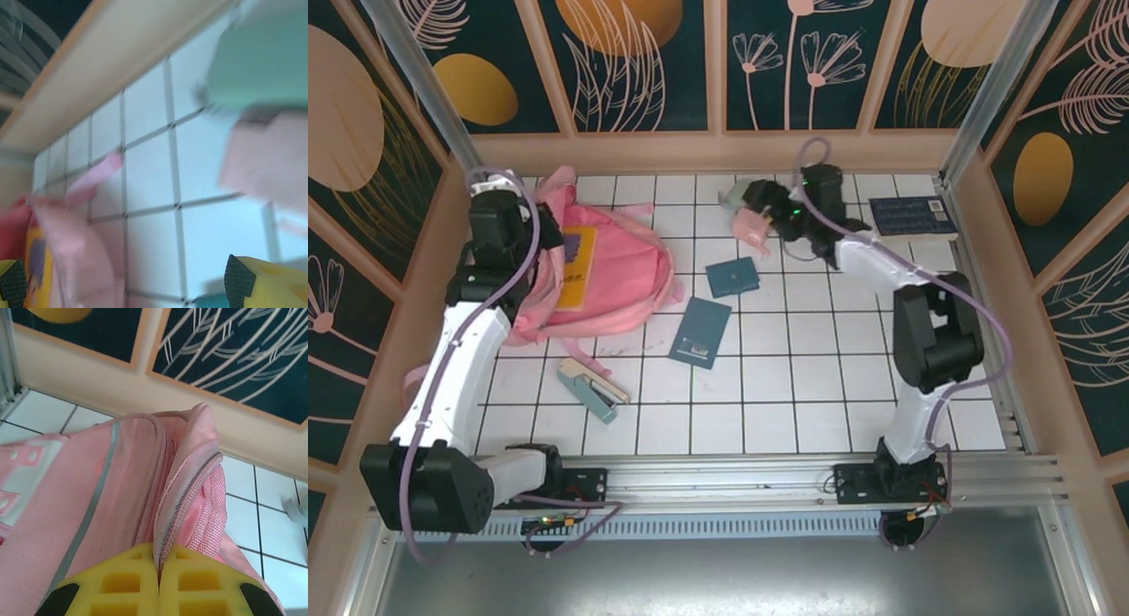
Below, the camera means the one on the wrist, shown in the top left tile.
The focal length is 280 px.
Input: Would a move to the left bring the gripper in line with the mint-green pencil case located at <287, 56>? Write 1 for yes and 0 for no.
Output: 0
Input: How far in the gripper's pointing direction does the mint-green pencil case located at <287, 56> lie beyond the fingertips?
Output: 5.5 inches.
